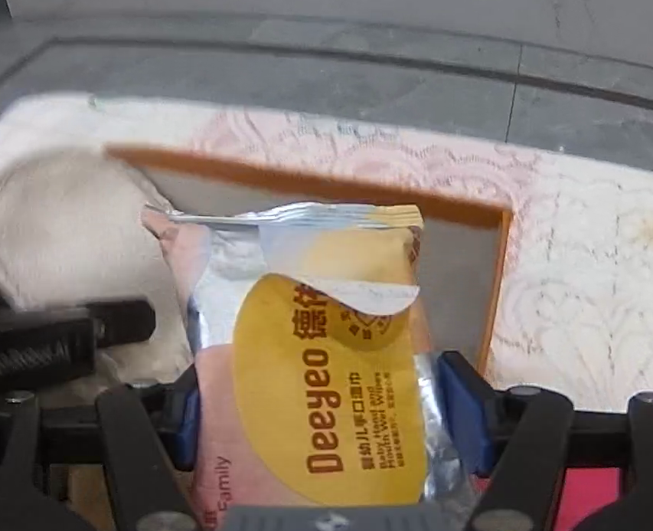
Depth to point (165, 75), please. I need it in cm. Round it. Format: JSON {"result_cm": 142}
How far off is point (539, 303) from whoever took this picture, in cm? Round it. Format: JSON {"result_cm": 33}
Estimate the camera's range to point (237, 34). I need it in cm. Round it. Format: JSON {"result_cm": 155}
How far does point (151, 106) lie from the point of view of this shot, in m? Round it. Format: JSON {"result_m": 0.52}
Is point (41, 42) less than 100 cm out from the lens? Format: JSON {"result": false}
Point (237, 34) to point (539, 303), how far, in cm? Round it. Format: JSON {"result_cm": 145}
